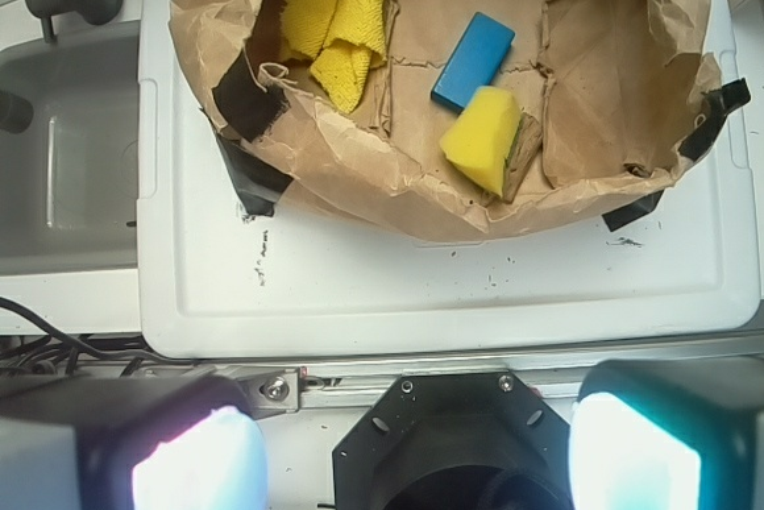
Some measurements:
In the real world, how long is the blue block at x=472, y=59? 0.064 m
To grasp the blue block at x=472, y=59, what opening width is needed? 0.030 m
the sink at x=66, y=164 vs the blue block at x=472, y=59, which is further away The sink
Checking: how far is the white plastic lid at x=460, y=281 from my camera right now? 0.279 m
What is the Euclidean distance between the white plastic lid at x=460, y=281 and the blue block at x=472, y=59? 0.140 m
